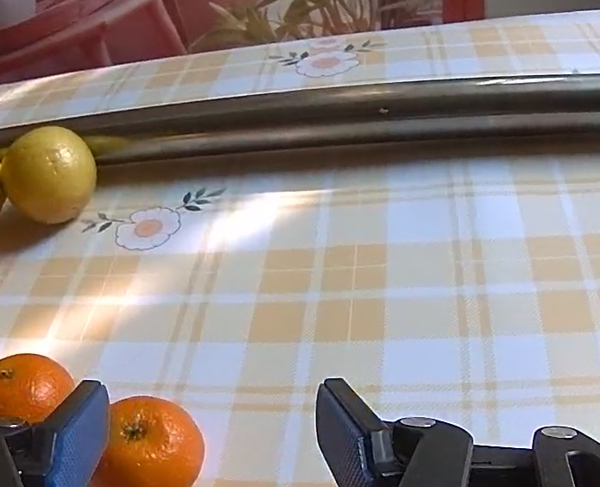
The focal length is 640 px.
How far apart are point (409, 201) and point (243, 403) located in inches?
4.53

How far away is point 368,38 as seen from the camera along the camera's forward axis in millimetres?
410

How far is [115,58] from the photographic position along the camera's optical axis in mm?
729

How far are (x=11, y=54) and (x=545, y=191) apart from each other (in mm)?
617

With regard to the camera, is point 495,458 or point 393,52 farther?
point 393,52

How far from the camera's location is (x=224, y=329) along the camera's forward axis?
9.33 inches

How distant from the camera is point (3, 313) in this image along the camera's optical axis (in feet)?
0.859

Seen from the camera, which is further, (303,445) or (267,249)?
(267,249)

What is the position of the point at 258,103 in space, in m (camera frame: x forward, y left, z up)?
(0.303, 0.019, 0.067)

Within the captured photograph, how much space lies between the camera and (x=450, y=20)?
0.946 meters

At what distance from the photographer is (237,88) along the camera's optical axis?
381 mm

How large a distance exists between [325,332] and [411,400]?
4.3cm

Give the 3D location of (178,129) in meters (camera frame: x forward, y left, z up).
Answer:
(0.312, 0.059, 0.056)

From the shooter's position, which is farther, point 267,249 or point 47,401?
point 267,249

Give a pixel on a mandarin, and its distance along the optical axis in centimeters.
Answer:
[154,454], 17.3 centimeters

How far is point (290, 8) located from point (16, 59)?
360mm

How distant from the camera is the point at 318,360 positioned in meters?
0.220

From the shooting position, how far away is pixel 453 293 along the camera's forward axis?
233 mm
